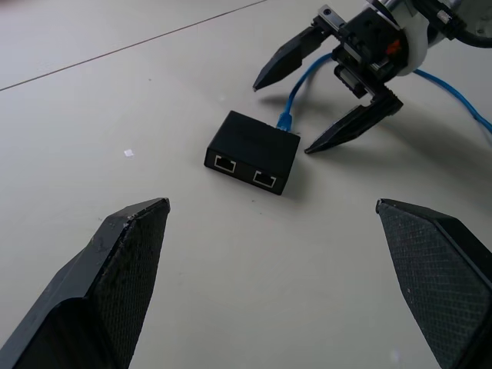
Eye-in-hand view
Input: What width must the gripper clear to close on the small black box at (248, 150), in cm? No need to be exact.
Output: About 6 centimeters.
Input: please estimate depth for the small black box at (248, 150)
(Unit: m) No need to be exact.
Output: About 0.21 meters.
